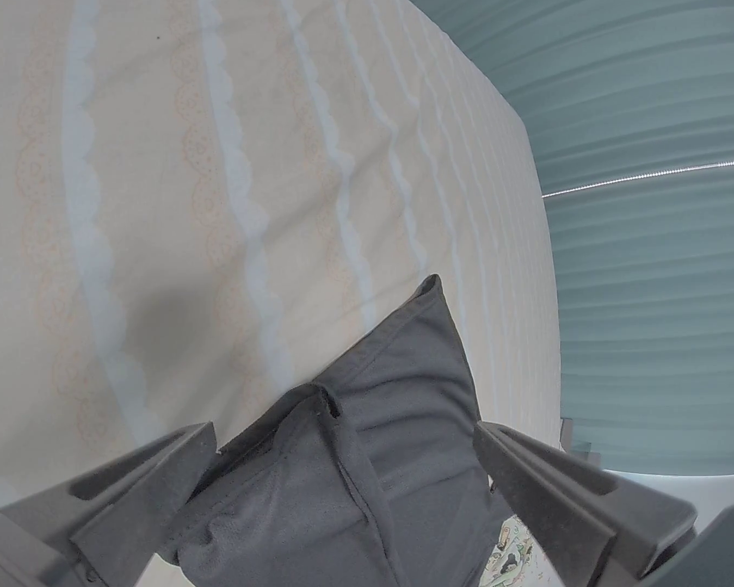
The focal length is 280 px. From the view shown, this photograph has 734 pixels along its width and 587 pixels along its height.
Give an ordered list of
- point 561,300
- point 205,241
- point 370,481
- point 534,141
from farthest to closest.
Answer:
point 561,300, point 534,141, point 370,481, point 205,241

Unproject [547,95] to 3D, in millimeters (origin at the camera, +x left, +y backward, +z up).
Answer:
(-920, -1101, 973)

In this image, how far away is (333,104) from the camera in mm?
193

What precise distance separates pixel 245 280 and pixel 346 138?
13.7 centimetres

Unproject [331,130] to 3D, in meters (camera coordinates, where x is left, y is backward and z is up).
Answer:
(0.024, -0.188, 0.119)

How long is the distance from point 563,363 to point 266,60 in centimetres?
185.9

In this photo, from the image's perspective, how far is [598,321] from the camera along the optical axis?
49.73 inches

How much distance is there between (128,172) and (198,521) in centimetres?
16.3

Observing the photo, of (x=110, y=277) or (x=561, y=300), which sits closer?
(x=110, y=277)

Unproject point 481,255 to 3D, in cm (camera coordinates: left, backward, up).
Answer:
(-16.0, -38.2, 5.2)

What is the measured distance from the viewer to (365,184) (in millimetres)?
211

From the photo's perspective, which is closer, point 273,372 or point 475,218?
point 273,372

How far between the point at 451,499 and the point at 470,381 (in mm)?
147

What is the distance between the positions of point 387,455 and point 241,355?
0.14 m

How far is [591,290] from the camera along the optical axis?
124.8 centimetres

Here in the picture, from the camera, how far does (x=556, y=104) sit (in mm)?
1092

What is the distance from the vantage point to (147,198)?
100 mm

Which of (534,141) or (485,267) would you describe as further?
(534,141)

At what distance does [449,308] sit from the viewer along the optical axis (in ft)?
0.98

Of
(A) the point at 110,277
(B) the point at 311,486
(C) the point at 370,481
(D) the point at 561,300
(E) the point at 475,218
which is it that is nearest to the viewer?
(A) the point at 110,277

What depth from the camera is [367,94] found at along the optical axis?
0.23 meters

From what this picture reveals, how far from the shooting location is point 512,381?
1.599ft

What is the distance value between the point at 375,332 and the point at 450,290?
13.3cm
